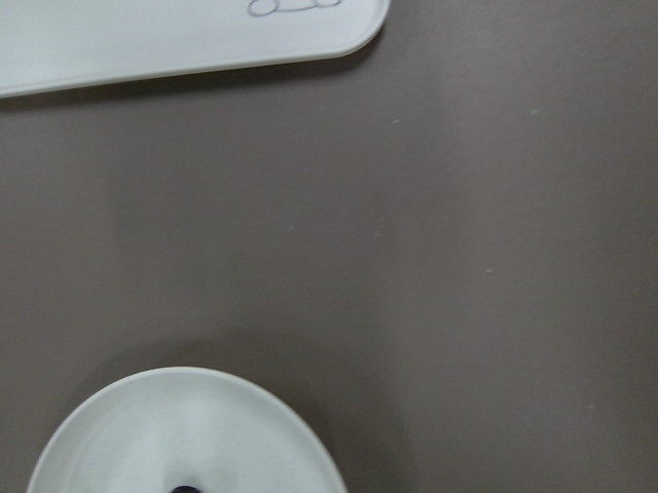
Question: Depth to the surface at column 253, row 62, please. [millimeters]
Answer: approximately 296mm

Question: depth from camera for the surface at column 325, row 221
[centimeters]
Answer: approximately 29.0cm

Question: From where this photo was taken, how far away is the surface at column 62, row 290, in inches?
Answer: approximately 12.3in

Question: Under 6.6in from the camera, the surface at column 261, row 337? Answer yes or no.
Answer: no

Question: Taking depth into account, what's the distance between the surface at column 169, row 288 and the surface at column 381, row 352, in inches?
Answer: approximately 5.5in

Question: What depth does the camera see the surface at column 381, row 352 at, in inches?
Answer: approximately 11.1in

